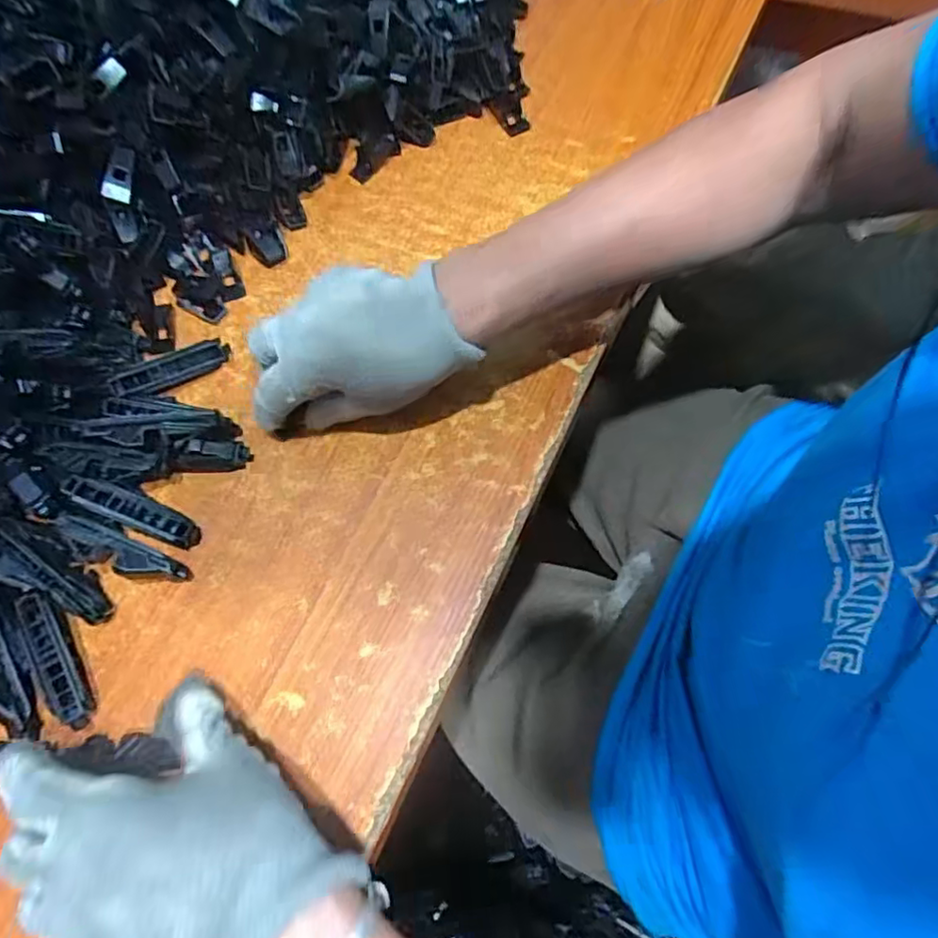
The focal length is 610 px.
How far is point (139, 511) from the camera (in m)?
0.355
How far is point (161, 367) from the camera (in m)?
0.398
